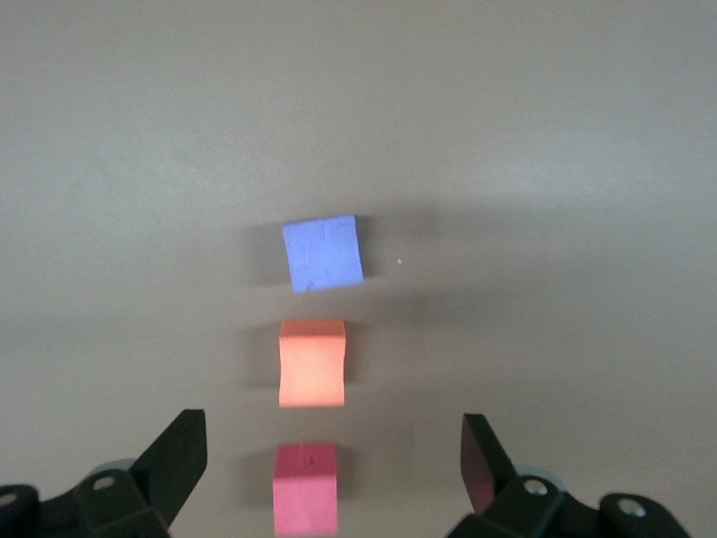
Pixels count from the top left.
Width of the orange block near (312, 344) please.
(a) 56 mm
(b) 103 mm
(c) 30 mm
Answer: a
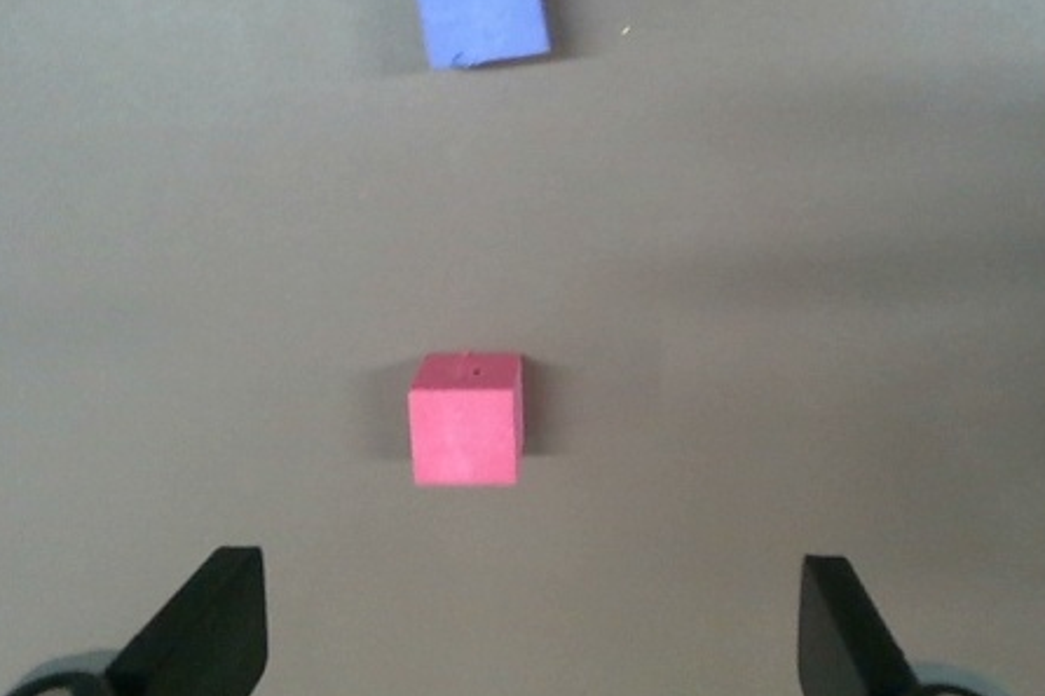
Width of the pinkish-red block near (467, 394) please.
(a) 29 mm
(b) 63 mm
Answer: b
